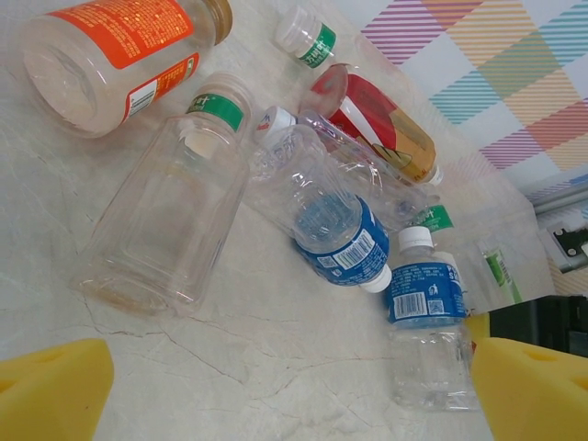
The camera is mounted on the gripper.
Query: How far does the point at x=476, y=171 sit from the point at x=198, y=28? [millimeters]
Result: 560 mm
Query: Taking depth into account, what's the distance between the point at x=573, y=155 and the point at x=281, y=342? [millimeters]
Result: 741 mm
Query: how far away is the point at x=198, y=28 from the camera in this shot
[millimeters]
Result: 227 mm
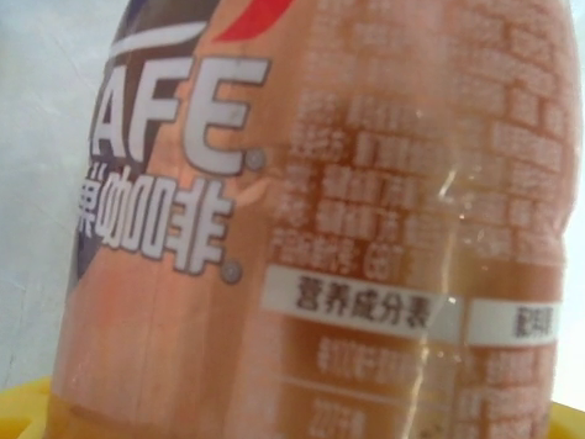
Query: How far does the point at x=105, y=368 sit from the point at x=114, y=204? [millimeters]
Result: 19 mm
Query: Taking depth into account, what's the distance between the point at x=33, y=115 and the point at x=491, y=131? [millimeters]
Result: 150 mm
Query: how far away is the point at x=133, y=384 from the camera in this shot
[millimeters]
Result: 50 mm
